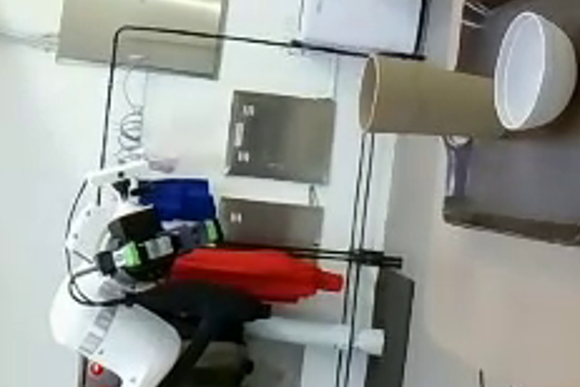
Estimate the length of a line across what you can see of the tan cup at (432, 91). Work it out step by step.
Actual span ≈ 7.4 cm
Opposite edges: (429, 134), (435, 66)
Span in the image = sqrt((435 - 429)^2 + (134 - 66)^2) = 68 px
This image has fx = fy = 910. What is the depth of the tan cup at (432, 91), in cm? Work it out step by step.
Distance from the camera = focal length * actual span / span in the image = 910 * 7.4 / 68 = 99.0 cm
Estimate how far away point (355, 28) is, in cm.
483.8
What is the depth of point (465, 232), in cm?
110.9
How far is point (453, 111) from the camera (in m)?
0.97
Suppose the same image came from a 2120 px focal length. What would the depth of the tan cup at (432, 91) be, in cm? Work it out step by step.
Distance from the camera = focal length * actual span / span in the image = 2120 * 7.4 / 68 = 230.7 cm
